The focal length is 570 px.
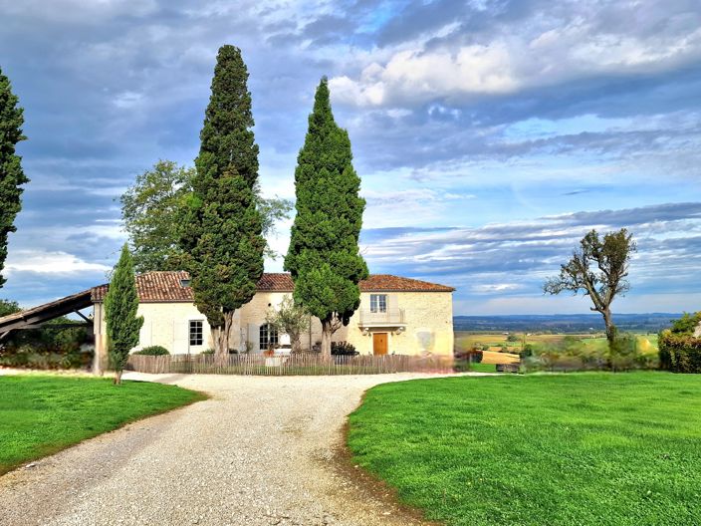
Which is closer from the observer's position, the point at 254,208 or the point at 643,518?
the point at 643,518

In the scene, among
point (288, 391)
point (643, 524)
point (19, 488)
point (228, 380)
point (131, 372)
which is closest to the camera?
point (643, 524)

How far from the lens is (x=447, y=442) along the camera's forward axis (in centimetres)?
1074

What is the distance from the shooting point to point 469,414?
13.7 metres

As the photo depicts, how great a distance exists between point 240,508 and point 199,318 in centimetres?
3073

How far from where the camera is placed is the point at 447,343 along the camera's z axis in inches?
1656

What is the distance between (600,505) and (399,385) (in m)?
15.2

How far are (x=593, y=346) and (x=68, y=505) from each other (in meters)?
28.9

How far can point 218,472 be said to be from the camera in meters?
9.62

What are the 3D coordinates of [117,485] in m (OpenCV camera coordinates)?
(-3.67, 3.51, 8.97)

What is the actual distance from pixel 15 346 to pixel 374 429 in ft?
105

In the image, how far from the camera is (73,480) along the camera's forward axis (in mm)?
9363

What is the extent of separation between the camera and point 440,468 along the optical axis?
9069 millimetres

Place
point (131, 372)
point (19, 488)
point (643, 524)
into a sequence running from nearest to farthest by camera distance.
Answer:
1. point (643, 524)
2. point (19, 488)
3. point (131, 372)

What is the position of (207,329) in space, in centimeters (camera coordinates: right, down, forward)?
(-943, 437, 3751)

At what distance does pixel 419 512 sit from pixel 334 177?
26.1 meters

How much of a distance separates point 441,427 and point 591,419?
11.6ft

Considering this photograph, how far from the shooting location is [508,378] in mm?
24994

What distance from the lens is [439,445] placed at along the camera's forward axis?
10.5 meters

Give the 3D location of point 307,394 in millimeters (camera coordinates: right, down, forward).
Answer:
(-1567, 4772, 20564)

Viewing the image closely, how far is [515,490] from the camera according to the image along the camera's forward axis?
7.81 meters

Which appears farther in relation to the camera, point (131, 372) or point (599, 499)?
point (131, 372)

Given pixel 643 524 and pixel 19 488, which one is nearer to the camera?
pixel 643 524
